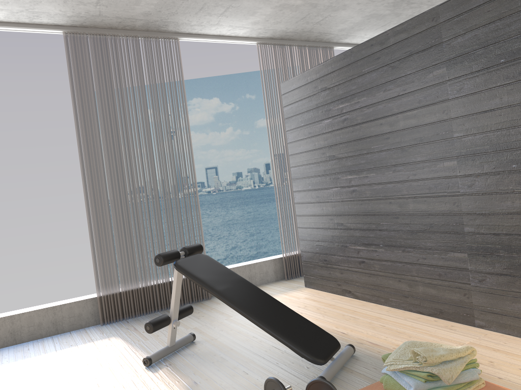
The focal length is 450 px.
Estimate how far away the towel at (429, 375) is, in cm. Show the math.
Edges: (383, 361), (479, 366)
Actual size ≈ 48.7 cm
Size in the image = √((479 − 383)² + (366 − 361)²) = 96 px
Depth = focal length × actual size ÷ size in the image = 450 × 48.7 ÷ 96 = 228.3 cm
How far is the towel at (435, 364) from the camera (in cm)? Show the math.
Edges: (386, 358), (465, 365)
Actual size ≈ 39.8 cm
Size in the image = √((465 − 386)² + (365 − 358)²) = 79 px
Depth = focal length × actual size ÷ size in the image = 450 × 39.8 ÷ 79 = 226.7 cm
